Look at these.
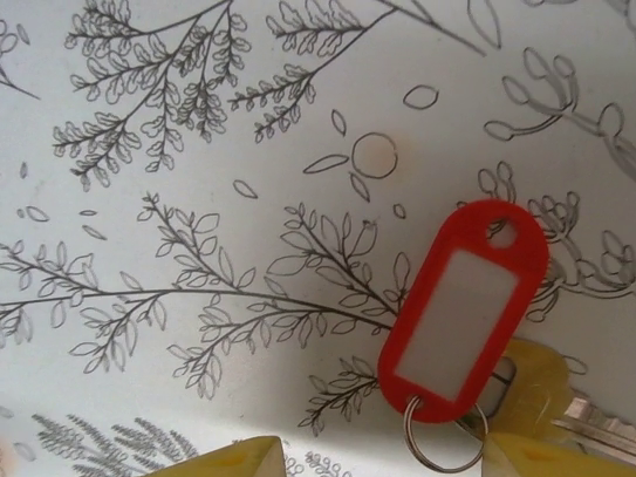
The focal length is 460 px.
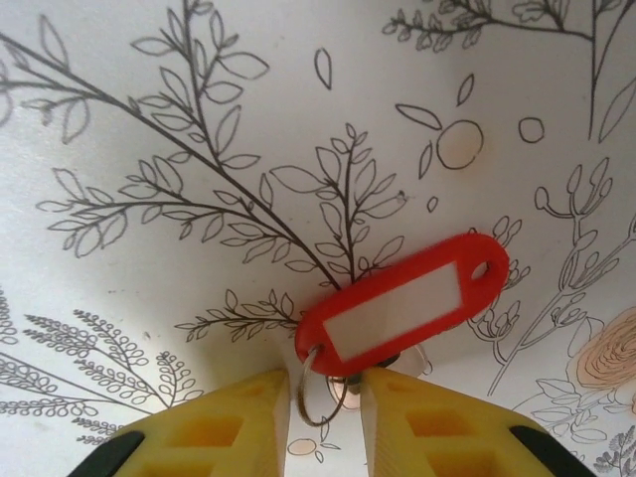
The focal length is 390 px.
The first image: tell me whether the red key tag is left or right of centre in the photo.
right
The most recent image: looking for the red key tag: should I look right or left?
right
